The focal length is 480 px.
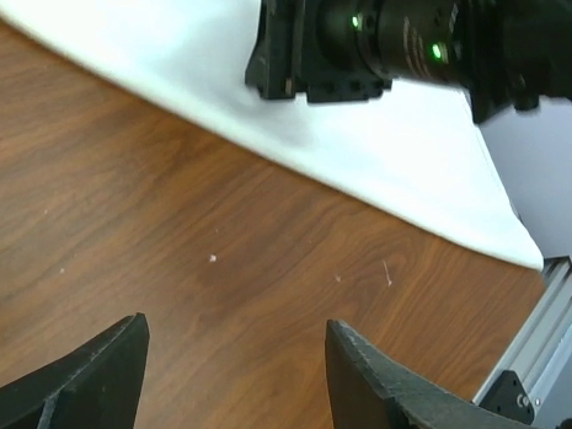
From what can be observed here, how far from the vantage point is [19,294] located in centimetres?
27.1

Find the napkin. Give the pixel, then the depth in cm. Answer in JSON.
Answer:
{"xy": [167, 37], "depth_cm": 35.6}

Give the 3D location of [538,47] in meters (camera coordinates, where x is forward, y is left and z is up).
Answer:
(0.181, -0.091, 0.060)

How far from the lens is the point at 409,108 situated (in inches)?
19.85

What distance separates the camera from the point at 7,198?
0.908ft

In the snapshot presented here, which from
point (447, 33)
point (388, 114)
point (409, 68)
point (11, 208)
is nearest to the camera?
point (447, 33)

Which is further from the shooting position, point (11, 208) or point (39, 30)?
point (39, 30)

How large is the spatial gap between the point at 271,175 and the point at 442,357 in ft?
0.851

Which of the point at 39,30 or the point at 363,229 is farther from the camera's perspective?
the point at 363,229

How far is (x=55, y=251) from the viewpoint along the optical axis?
287 millimetres

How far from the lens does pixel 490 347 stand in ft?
1.733

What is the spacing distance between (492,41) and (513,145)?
1.463 feet

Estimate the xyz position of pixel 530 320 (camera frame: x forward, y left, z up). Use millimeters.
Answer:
(581, -294, -128)

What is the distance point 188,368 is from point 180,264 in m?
0.072

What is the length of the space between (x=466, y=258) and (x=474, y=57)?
35.6 cm

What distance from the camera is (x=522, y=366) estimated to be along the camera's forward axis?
0.551m

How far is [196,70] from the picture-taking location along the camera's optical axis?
1.198 feet

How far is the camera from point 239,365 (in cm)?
34.7
